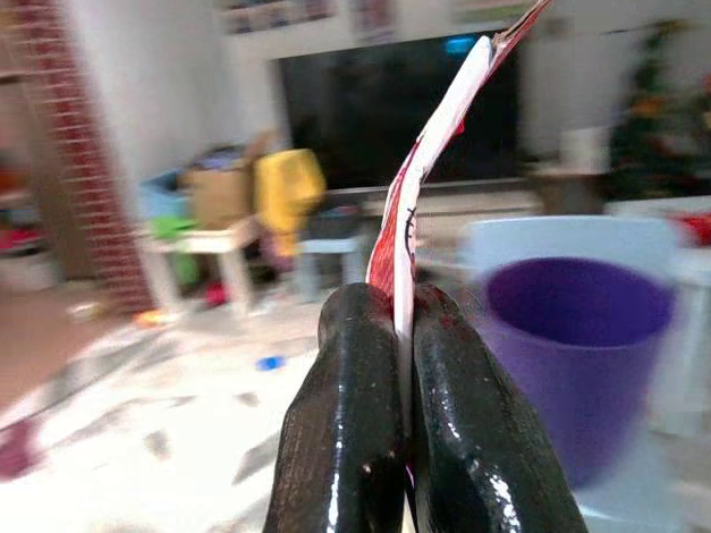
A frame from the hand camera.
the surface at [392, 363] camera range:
6.7 cm
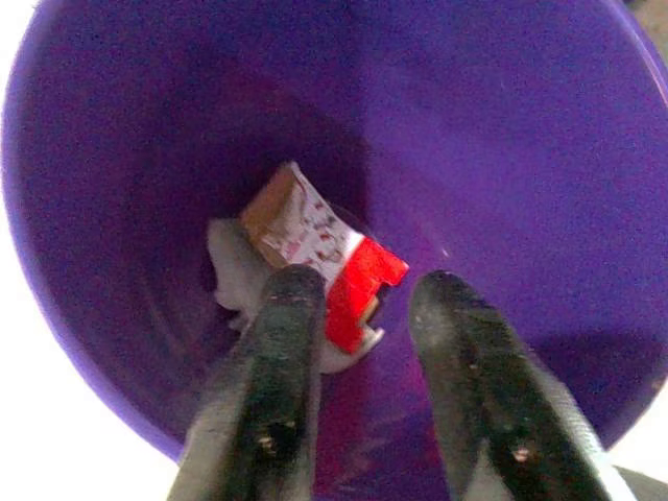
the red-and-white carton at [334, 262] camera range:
44.7 cm
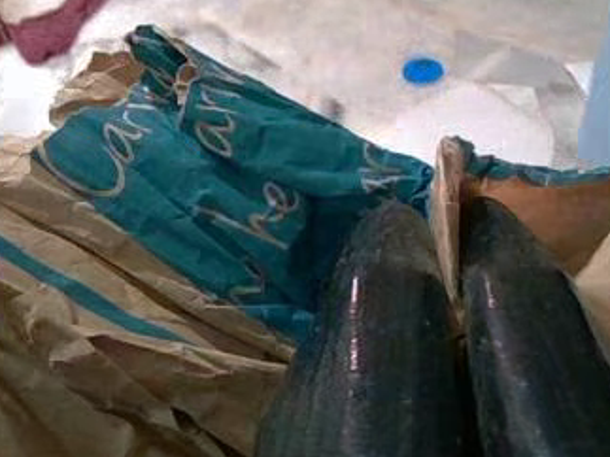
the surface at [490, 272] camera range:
7.3 cm
